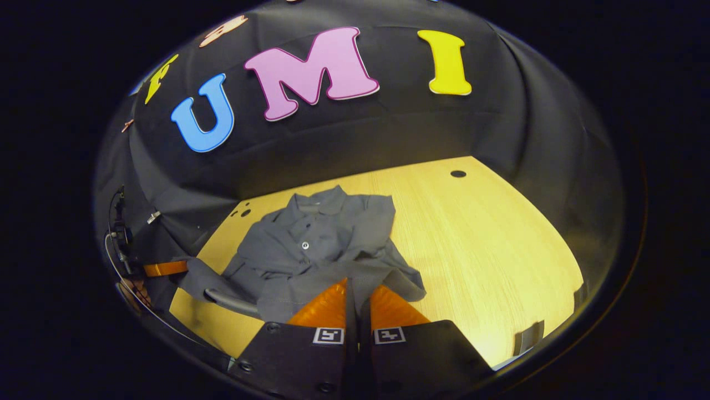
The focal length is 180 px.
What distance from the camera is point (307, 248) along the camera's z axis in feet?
0.998

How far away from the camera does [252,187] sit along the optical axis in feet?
2.309

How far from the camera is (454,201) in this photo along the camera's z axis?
419mm

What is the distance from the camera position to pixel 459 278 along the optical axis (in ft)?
0.791

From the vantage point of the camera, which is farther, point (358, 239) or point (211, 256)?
point (211, 256)

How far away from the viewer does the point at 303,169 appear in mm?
650

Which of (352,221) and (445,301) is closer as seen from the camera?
(445,301)

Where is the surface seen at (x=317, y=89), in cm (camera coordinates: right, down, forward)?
(-11.0, -37.4, 40.2)

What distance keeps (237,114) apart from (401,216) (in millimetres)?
631

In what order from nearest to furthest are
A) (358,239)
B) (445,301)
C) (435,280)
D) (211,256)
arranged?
(445,301)
(435,280)
(358,239)
(211,256)

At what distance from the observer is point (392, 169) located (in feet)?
2.165

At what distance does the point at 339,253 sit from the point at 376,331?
244 mm

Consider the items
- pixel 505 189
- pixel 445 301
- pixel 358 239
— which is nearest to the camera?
pixel 445 301

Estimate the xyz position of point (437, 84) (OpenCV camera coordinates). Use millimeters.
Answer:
(249, -417, 380)

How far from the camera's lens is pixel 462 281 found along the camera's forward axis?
233mm

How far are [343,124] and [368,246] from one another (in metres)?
0.425

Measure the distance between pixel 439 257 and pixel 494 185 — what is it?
339 mm

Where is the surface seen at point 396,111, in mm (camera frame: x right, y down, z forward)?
(127, -325, 473)

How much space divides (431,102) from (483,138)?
280mm

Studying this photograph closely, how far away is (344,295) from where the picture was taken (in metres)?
0.112

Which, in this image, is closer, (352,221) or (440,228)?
(440,228)

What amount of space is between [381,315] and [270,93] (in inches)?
24.08

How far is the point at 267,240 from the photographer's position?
1.259 feet
